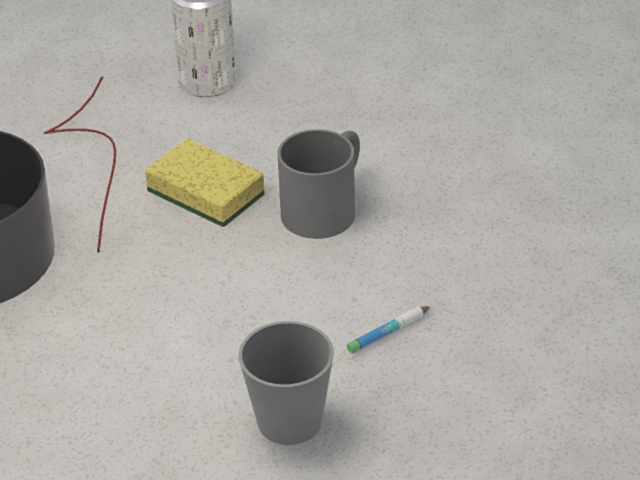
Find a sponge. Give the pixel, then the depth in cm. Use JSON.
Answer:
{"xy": [205, 182], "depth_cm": 171.3}

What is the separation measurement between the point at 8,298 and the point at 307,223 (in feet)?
0.986

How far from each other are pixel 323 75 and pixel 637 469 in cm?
66.1

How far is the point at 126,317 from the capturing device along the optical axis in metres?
1.603

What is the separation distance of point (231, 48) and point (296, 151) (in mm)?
214

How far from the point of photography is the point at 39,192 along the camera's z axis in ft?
5.261

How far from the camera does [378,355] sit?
5.097 feet

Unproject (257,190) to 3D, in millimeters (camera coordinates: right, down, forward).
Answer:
(-64, -51, 1726)

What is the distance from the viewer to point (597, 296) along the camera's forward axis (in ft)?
5.275

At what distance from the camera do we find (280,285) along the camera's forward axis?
163.2 centimetres

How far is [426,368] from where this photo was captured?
1.539 m

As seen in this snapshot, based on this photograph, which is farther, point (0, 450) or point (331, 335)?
point (331, 335)

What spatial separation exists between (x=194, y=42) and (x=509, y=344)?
0.516 metres

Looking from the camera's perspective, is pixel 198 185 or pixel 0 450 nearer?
pixel 0 450

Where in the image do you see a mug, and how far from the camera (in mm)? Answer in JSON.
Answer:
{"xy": [318, 193], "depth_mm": 1648}

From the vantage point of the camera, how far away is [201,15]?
1.807 metres

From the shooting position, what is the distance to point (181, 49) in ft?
6.056

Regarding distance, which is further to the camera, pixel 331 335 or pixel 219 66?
pixel 219 66

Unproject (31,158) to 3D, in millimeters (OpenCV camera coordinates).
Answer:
(-285, -80, 1665)
